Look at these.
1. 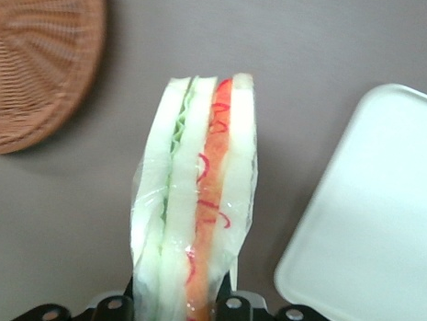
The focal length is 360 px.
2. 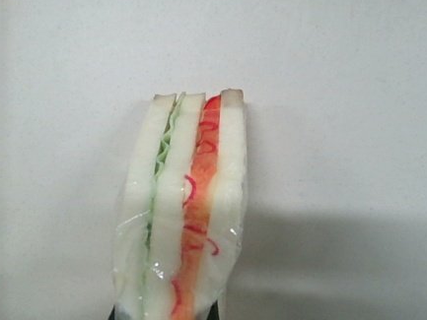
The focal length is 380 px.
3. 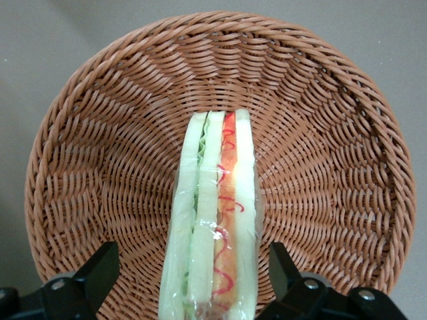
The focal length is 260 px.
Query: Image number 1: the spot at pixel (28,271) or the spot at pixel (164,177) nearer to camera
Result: Looking at the spot at pixel (28,271) and the spot at pixel (164,177), what sits nearer the lens is the spot at pixel (164,177).
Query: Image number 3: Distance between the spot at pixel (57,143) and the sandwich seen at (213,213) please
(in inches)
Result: The direct distance between the spot at pixel (57,143) and the sandwich seen at (213,213) works out to 5.3 inches.
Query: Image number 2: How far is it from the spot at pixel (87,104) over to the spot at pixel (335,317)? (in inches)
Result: The vector from the spot at pixel (87,104) to the spot at pixel (335,317) has a length of 7.2 inches.
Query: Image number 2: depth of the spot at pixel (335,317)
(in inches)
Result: The spot at pixel (335,317) sits 8.4 inches from the camera.
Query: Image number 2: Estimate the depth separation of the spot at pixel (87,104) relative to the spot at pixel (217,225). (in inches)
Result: The spot at pixel (87,104) sits deeper in the scene than the spot at pixel (217,225), by 2.5 inches.
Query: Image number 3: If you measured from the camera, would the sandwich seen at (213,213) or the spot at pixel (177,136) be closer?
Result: When the sandwich seen at (213,213) and the spot at pixel (177,136) are compared by distance to the camera, the closer is the sandwich seen at (213,213).
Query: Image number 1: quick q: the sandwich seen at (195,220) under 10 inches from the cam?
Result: yes
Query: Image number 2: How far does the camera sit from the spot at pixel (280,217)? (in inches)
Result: The spot at pixel (280,217) lies at roughly 8.3 inches from the camera.
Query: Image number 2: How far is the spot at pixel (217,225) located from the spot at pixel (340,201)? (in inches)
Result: The vector from the spot at pixel (217,225) to the spot at pixel (340,201) has a length of 3.7 inches.
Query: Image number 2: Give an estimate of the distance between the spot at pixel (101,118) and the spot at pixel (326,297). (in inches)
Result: The direct distance between the spot at pixel (101,118) and the spot at pixel (326,297) works out to 6.4 inches.
